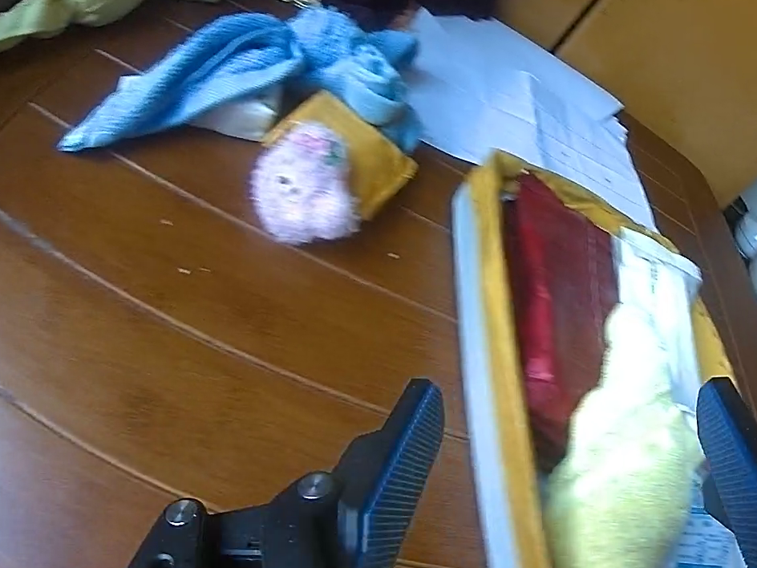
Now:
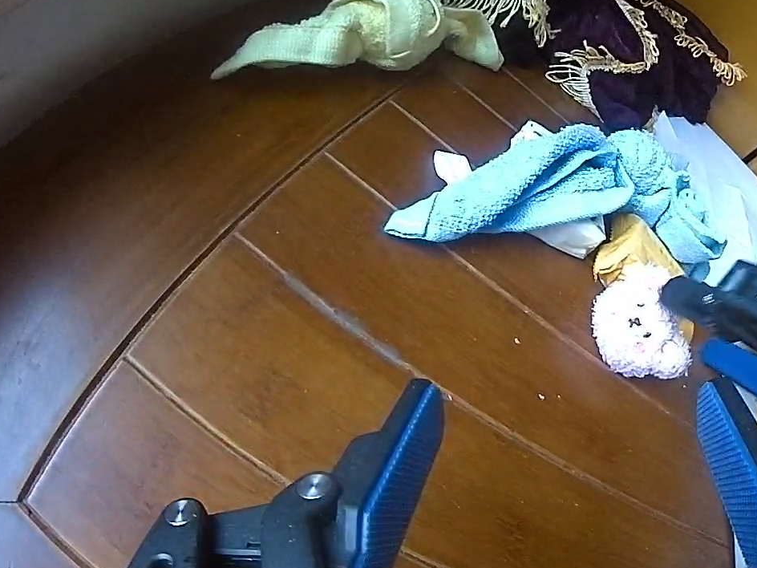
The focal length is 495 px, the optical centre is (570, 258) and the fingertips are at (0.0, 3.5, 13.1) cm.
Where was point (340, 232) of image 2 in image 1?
[26, 159]
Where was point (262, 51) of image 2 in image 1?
out of view
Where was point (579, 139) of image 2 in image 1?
[237, 25]
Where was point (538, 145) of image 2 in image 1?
[194, 41]
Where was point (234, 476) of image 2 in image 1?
out of view
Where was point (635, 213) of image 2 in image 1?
[323, 88]
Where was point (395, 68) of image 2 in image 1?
[102, 22]
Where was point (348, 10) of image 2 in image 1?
out of view
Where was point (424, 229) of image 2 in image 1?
[85, 137]
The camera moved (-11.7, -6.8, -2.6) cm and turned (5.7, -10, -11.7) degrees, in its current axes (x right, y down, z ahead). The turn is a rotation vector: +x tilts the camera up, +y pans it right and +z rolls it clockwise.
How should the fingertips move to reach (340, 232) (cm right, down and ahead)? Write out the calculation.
Same point in image 1: (26, 159)
Lens distortion: too large to triangulate
Estimated depth: about 18.6 cm
Right of the camera: about -9.4 cm
Down from the camera: about -1.1 cm
Offset = (right, down, depth) - fingertips = (-9.4, -1.1, 18.6) - (0.0, 3.5, 13.1) = (-9.4, -4.6, 5.5) cm
Is that point where the fingertips would close? no
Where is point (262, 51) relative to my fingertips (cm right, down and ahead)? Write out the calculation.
Same point in image 1: out of view, so can't triangulate
Estimated depth: about 17.4 cm
Right of the camera: about -13.6 cm
Down from the camera: about -9.1 cm
Offset = (right, down, depth) - fingertips = (-13.6, -9.1, 17.4) - (0.0, 3.5, 13.1) = (-13.6, -12.6, 4.3) cm
Is that point where the fingertips would close? no
